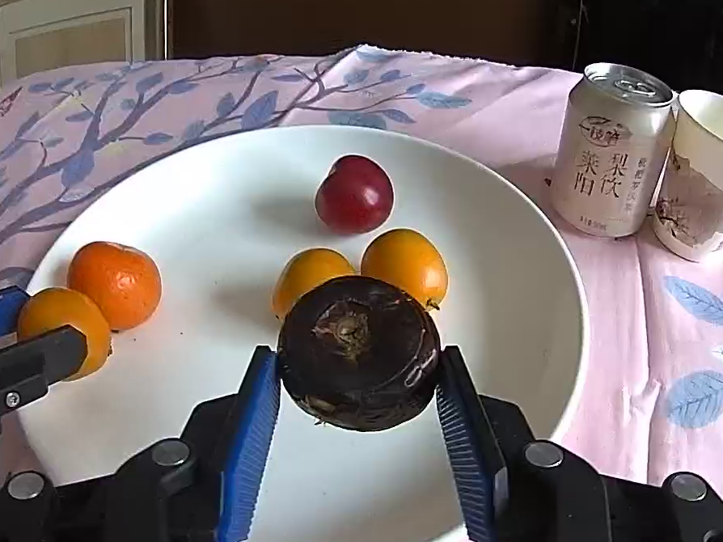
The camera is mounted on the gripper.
Any idea how wide the dark brown round fruit at (357, 341) is (millimetres)?
Answer:
37
What's the distance between the orange fruit at (120, 276) and the dark brown round fruit at (357, 341) (millimetres)?
Answer:
133
